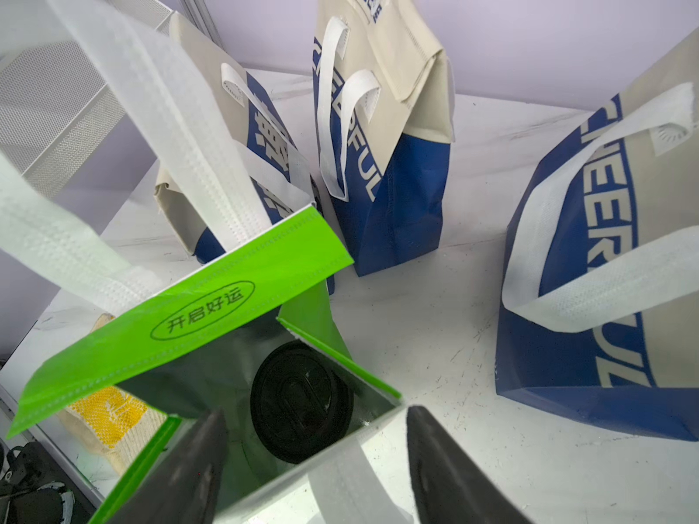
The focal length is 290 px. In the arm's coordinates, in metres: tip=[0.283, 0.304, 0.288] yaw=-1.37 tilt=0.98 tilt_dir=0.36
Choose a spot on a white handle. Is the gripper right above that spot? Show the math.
White handle: pixel (627, 280)
Where the gripper would land: (370, 427)
Error right in the image ≈ 0.148 m
Error up in the image ≈ 0.061 m
Image right, in the arm's axes = (cos(yaw), sin(yaw)) = (cos(-1.37), sin(-1.37)) = (0.199, -0.980)
Image up, in the arm's axes = (-sin(yaw), cos(yaw)) = (0.980, 0.199)
Move = error right × image right + error up × image up = 0.148 × (0.199, -0.980) + 0.061 × (0.980, 0.199) = (0.089, -0.133) m
Goal = tip + move = (0.283, 0.304) + (0.089, -0.133) = (0.372, 0.171) m
Distance to move = √(0.089² + (-0.133)²) = 0.160 m
Lined up (within 0.02 m)? 0.160 ≥ 0.02, so no
